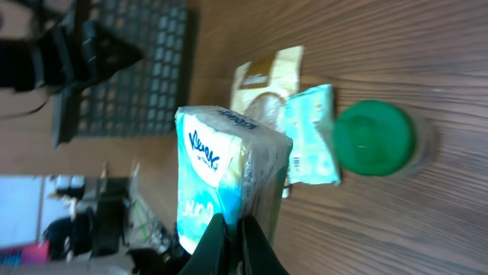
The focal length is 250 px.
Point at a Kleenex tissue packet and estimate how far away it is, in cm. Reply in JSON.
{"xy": [309, 107], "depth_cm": 31.8}
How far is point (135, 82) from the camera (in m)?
0.547
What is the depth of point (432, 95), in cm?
24.3
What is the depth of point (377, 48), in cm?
28.8
